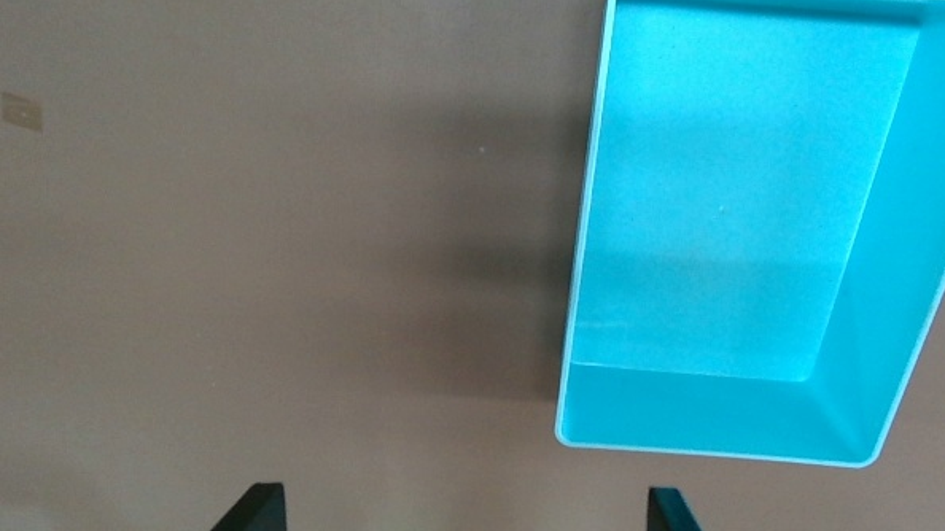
1. How should I move — left/right, up/down — so the gripper aims at the bin located at 915,247 (centimeters)? Answer in a sentence.
You point straight at the bin located at 915,247 after moving 29 centimetres right and 5 centimetres up.
2. Tell me the distance from the camera to the bin located at 915,247. In centimeters, please. Answer in a sentence.
From the viewpoint of this photo, the bin located at 915,247 is 42 centimetres away.
